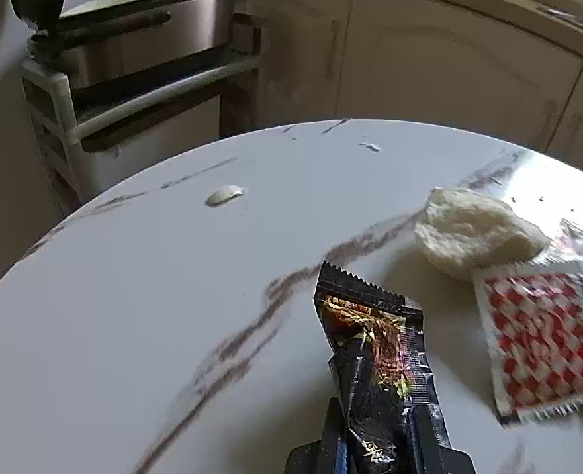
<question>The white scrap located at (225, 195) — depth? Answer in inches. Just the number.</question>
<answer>10.8</answer>
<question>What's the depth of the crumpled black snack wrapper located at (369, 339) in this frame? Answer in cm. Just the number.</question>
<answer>12.9</answer>
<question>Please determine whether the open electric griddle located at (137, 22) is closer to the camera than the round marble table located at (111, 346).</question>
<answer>No.</answer>
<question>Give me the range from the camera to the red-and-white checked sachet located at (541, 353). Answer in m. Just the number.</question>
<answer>0.169</answer>
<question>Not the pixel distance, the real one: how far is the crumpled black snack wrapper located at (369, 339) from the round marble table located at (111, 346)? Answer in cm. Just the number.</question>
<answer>12.6</answer>
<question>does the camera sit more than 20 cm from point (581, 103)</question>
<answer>Yes.</answer>
